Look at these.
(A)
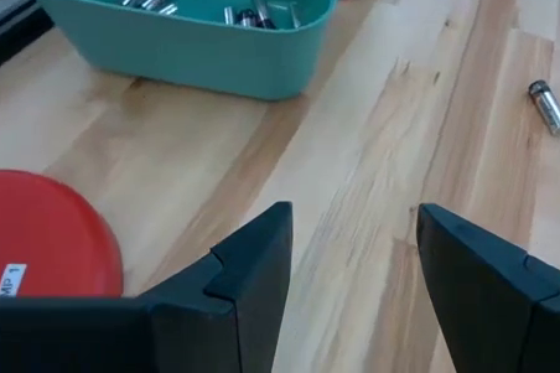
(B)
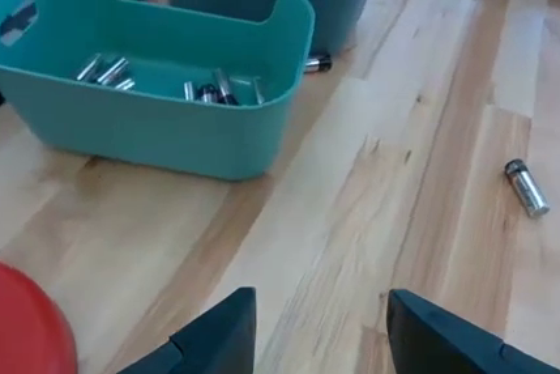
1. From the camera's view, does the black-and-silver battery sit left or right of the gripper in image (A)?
right
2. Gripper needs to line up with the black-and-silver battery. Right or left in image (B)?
right
